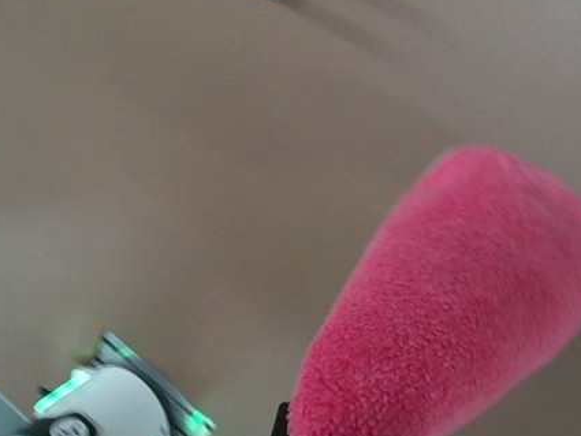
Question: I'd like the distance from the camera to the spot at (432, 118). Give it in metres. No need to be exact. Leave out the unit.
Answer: 0.46

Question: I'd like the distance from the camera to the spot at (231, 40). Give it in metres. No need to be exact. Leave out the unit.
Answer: 0.54

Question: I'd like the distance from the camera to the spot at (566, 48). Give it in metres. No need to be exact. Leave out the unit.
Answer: 0.40

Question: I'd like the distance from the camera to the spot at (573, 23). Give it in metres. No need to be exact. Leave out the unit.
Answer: 0.40

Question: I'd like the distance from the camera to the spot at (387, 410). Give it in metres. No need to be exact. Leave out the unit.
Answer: 0.14

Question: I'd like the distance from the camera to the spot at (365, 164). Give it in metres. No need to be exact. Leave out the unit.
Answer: 0.50

